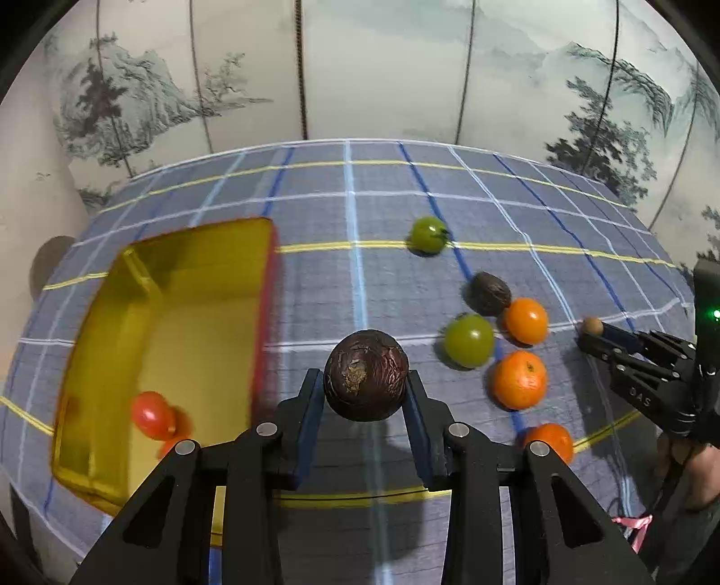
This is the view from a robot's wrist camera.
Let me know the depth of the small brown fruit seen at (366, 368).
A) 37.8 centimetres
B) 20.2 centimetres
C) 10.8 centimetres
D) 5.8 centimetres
C
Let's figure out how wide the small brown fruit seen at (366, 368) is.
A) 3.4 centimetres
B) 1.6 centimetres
A
